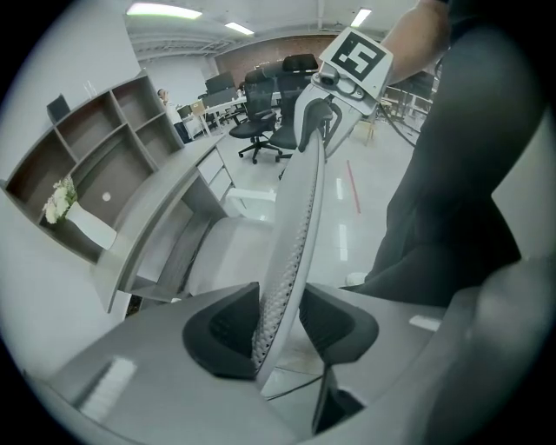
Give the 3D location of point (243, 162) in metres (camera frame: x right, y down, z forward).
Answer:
(-0.499, -0.866, 1.819)

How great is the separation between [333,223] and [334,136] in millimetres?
987

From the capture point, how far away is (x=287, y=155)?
1.63 metres

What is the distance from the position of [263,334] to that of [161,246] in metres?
1.05

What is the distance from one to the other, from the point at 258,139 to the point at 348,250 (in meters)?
1.86

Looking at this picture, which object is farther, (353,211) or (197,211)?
(353,211)

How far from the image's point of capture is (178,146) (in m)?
0.73

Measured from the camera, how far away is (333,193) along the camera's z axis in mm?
1253

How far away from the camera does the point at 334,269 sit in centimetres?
86.5

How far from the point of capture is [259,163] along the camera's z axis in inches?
68.38

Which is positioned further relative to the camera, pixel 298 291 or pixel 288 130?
pixel 288 130

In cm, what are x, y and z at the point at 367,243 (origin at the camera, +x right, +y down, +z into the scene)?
(72.6, 18.2, 92.2)

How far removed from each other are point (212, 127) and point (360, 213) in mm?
4585

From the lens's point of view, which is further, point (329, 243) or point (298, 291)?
point (329, 243)

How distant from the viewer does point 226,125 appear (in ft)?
11.21

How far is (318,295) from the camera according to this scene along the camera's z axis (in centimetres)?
7.1

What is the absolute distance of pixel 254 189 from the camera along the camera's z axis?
144.1 centimetres

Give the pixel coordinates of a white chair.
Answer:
(228, 253)
